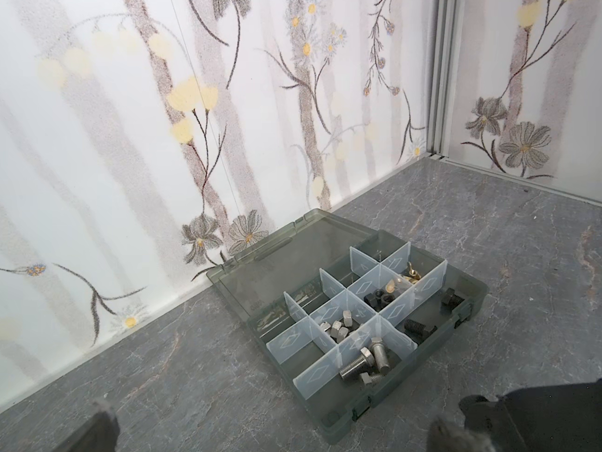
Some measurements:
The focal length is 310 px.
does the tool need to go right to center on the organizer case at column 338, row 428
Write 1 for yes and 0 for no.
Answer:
1
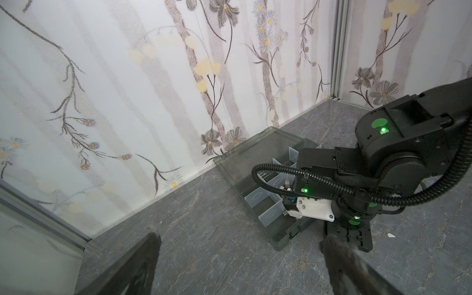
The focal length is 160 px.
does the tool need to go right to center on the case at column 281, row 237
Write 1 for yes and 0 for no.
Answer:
1
